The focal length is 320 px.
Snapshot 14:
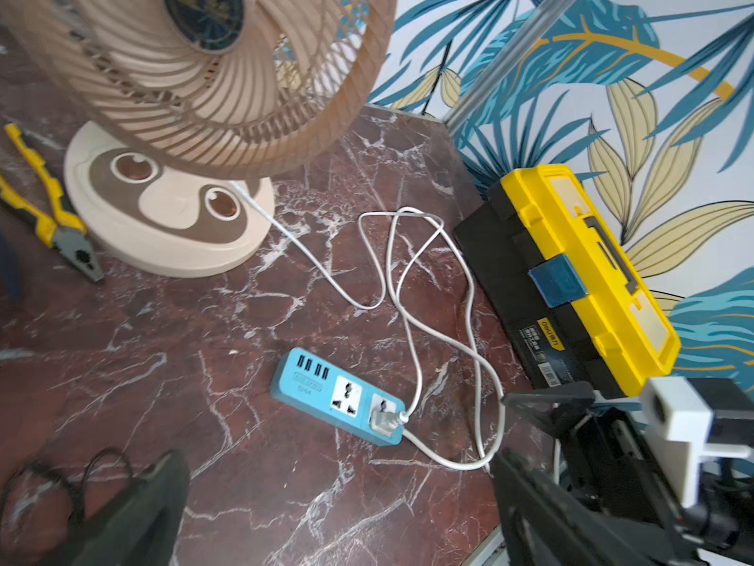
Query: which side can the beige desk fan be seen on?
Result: Left
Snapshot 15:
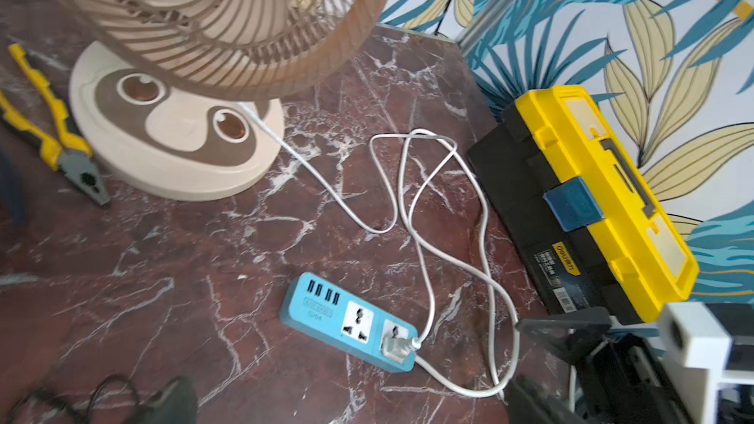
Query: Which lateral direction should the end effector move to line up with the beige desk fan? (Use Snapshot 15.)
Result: Left
